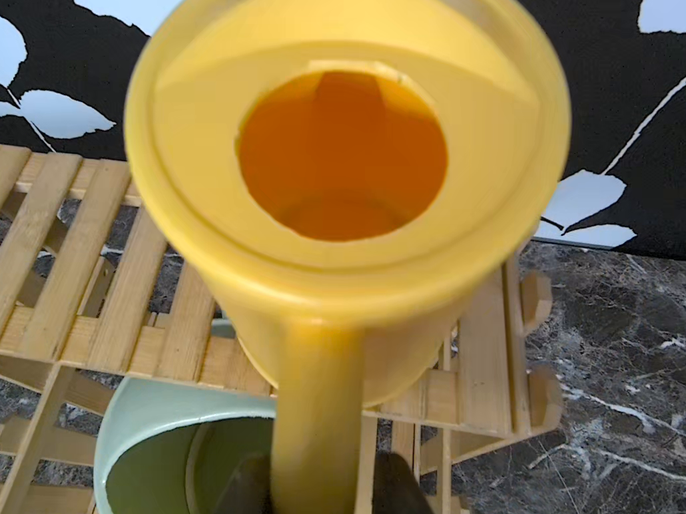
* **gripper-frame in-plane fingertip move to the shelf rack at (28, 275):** 5.6 in left; 1.3 in down
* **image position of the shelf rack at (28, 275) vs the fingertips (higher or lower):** higher
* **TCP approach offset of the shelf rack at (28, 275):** 4.7 in
